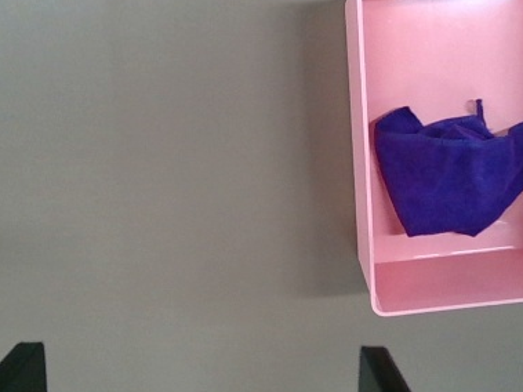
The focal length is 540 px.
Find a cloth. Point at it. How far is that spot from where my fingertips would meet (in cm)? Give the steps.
Where the fingertips would meet: at (208, 358), depth ≈ 16.4 cm
Cloth: at (461, 171), depth ≈ 54.8 cm
Ahead = object depth - fingertip depth = 54.8 - 16.4 = 38.4 cm
Right of the fingertips ≈ 23.5 cm
Down from the fingertips ≈ -5.1 cm
Straight-line distance = sqrt(ahead^2 + right^2 + down^2) = sqrt(38.4^2 + 23.5^2 + (-5.1)^2) = 45.3 cm
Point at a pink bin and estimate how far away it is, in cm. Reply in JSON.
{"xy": [489, 293], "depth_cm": 53.3}
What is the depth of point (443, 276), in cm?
57.4
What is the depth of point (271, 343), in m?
0.64
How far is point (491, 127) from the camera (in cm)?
58.0
